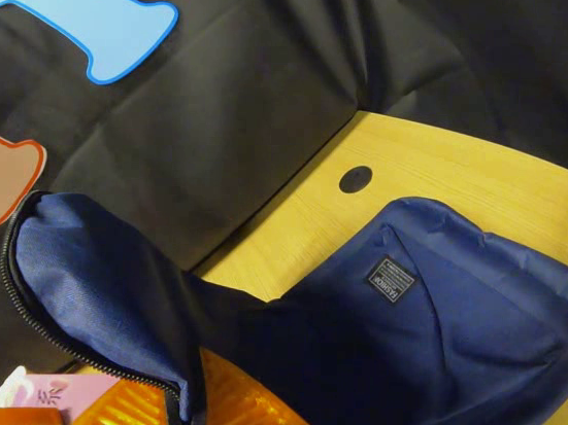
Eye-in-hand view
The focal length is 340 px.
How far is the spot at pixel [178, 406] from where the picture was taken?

approximately 8.6 centimeters

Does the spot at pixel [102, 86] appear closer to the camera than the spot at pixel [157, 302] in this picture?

no

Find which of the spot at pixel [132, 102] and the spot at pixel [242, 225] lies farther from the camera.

the spot at pixel [242, 225]

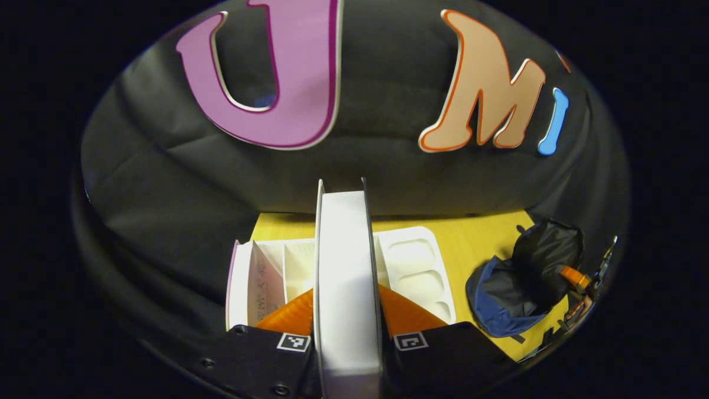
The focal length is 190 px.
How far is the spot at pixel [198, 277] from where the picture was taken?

approximately 41.1 centimeters

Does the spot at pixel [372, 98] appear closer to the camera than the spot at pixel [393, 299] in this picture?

no

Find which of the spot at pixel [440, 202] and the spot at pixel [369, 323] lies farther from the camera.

the spot at pixel [440, 202]

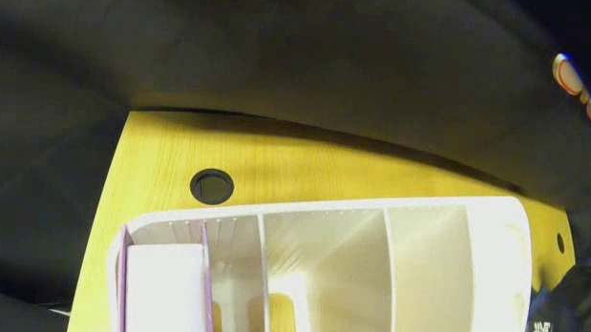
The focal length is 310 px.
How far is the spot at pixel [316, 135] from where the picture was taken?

approximately 46.2 centimeters

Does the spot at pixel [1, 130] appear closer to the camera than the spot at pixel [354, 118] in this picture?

yes

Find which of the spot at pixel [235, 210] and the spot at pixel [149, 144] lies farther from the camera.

the spot at pixel [149, 144]

